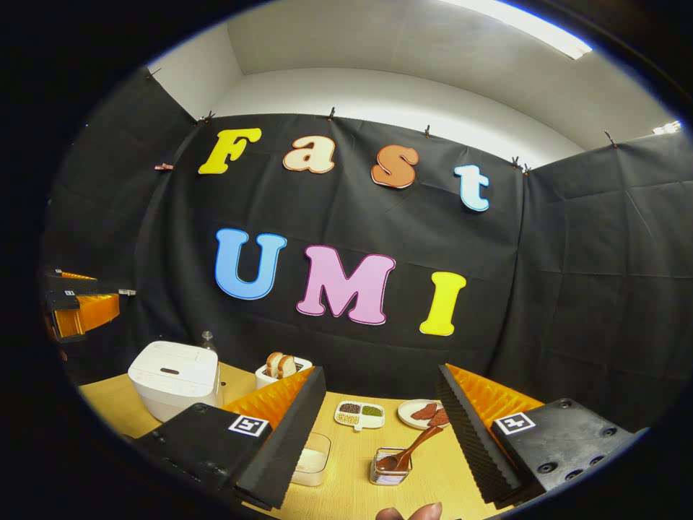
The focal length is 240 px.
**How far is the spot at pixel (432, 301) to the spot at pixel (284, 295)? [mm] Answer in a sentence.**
The segment joining the spot at pixel (432, 301) and the spot at pixel (284, 295) has a length of 608 millimeters.

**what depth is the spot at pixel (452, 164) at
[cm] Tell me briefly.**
The depth of the spot at pixel (452, 164) is 100 centimeters.

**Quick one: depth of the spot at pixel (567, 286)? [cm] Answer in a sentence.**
The spot at pixel (567, 286) lies at roughly 62 centimeters from the camera.

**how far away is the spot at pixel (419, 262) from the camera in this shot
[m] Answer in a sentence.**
The spot at pixel (419, 262) has a depth from the camera of 0.92 meters.

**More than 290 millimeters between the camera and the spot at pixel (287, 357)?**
Yes.

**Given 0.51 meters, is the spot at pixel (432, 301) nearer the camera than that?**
No.

